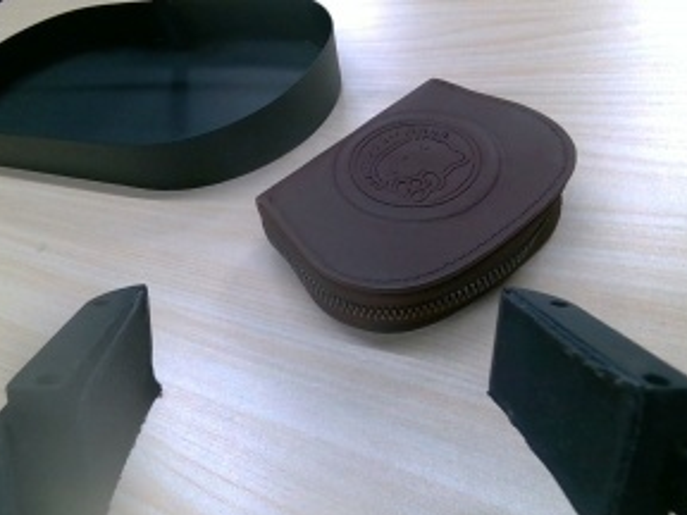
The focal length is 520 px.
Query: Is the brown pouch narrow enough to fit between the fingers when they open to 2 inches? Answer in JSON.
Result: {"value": false}
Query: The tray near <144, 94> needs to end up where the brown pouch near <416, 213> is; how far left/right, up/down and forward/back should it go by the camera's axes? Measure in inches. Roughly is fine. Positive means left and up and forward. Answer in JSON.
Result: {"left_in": -5, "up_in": -4, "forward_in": -7}
